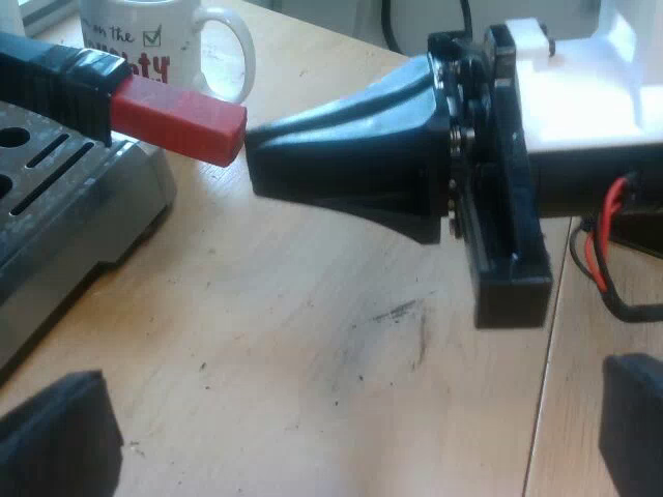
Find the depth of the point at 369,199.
About 22 centimeters.
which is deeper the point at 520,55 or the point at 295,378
The point at 295,378.
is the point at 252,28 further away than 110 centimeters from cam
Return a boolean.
False
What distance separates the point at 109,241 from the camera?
About 34 centimeters.
